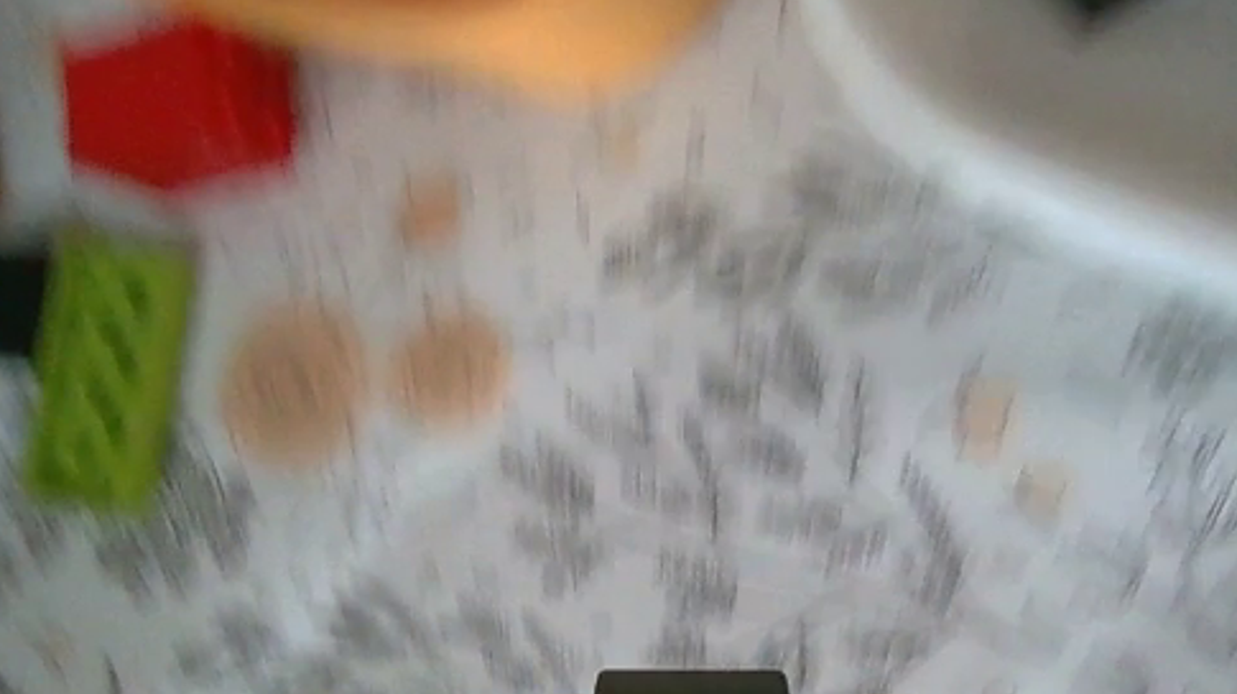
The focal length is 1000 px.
Please tell me how long the lime green brick at column 121, row 294 is. (in millimeters)
Answer:
64
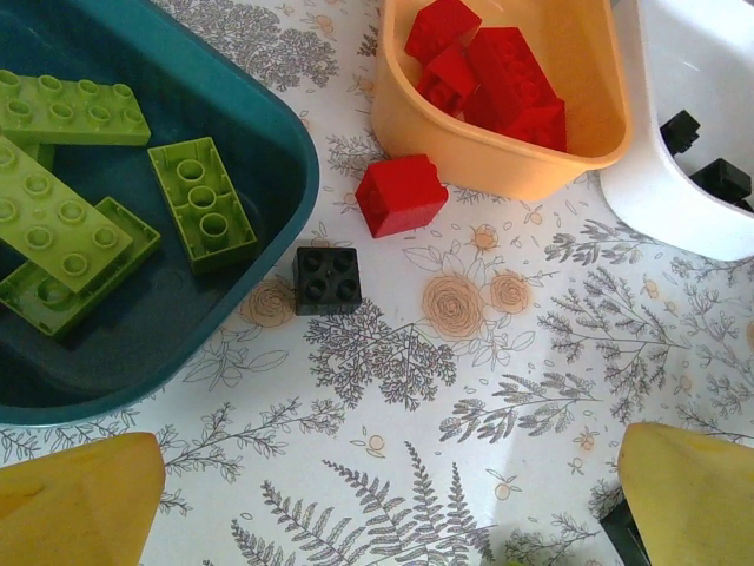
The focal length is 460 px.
Please tell me how long the lime green lego at column 203, row 201 is. (in millimeters)
Answer:
66
